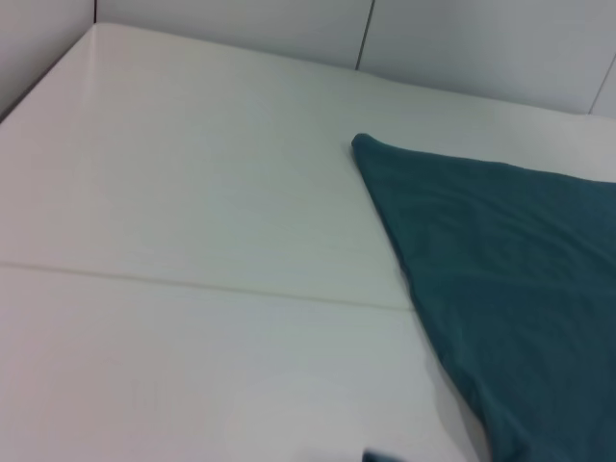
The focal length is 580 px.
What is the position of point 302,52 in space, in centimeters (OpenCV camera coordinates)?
(0.2, -27.4, 88.3)

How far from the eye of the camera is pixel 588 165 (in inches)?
28.84

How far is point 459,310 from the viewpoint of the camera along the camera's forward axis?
0.39 meters

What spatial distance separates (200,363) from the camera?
0.31 meters

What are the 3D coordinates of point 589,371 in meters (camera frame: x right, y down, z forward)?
(0.178, 0.084, 0.366)

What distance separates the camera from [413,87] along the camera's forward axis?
888 mm

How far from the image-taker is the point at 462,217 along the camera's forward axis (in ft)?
1.71

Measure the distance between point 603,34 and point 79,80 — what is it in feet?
2.51

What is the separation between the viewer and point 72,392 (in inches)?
10.82

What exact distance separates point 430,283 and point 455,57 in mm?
598

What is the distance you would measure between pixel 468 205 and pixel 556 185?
0.15 metres

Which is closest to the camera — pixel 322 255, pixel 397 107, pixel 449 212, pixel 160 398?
pixel 160 398

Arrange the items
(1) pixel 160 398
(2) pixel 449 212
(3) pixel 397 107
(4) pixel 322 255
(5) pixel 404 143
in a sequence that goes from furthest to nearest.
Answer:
(3) pixel 397 107 > (5) pixel 404 143 > (2) pixel 449 212 > (4) pixel 322 255 > (1) pixel 160 398

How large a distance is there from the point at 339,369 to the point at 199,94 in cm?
42.4

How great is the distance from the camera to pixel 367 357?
0.34 meters

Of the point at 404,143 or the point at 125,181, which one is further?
the point at 404,143

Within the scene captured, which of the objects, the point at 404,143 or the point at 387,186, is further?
the point at 404,143

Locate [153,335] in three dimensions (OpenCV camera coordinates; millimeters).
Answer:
(-80, 54, 318)

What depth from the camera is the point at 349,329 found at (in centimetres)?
35.7

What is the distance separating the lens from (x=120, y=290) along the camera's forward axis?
1.129 feet

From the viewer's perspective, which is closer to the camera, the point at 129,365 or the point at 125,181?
the point at 129,365

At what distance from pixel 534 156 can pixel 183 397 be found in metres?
0.58

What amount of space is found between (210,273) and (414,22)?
25.44 inches
